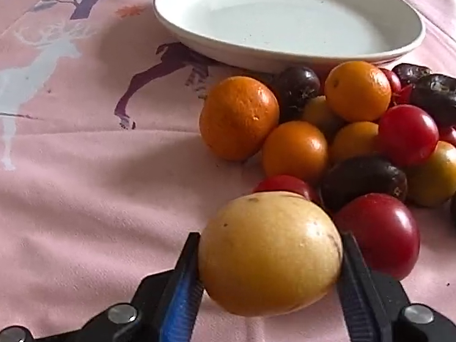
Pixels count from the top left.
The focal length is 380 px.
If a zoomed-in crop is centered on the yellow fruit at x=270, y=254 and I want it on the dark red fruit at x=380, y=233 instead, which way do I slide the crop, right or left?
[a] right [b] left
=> [a]
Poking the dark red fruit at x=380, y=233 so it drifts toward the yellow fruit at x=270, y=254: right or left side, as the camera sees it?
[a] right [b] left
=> [a]
